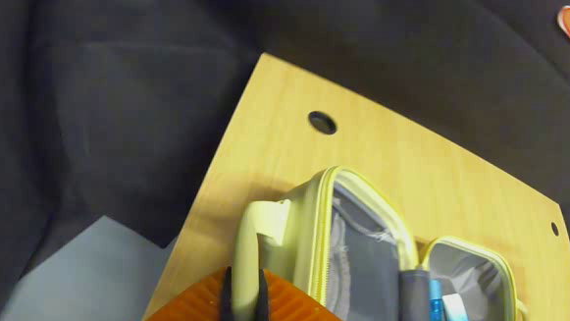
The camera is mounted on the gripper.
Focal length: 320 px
- Depth reading at the pale floor at <72, 300>? (in inches) Roughly is fine. Tell me briefly.
- I'd estimate 31 inches.
- Guess how far the lid at <487, 293> is from the lens. (in inches) Roughly is fine. Tell me briefly.
- The depth is 16 inches.
- How far do you reckon the lid at <487, 293> is from the pale floor at <72, 300>? (in inches) Roughly is fine. Tell me briefly.
- Looks like 46 inches.
- Depth of the spot at pixel <172, 147> from the viewer? (in inches) Roughly is fine. Tell me briefly.
- I'd estimate 29 inches.
- Distance of the spot at pixel <408, 116> from the lens? (in inches) Roughly is fine. Tell me briefly.
- Somewhere near 26 inches.
- distance from camera to the spot at pixel <464, 123>? (in inches) Roughly is fine. Tell me briefly.
- Looks like 25 inches.
